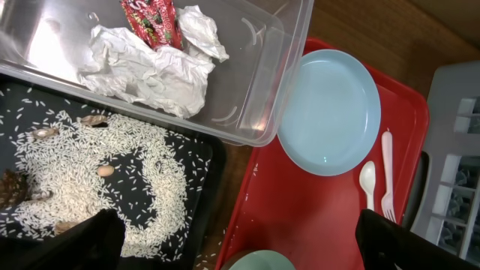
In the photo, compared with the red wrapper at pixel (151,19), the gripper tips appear lower.
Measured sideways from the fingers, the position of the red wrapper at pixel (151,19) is 10 centimetres to the left.
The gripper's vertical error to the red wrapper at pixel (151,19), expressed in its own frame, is 7 centimetres up.
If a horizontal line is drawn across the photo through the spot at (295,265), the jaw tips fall above it.
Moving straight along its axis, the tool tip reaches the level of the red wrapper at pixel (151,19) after 23 centimetres.
